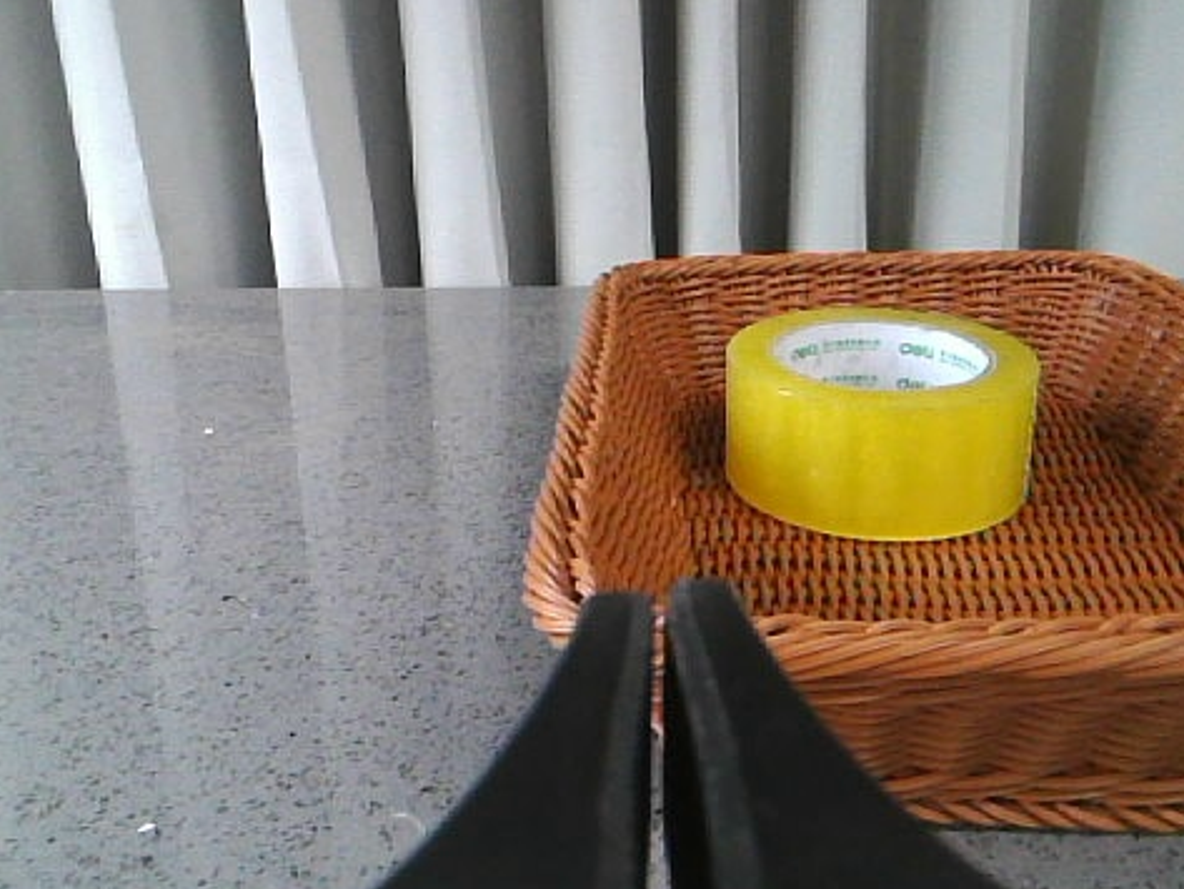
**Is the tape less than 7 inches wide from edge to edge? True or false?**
true

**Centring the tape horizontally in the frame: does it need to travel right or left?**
left

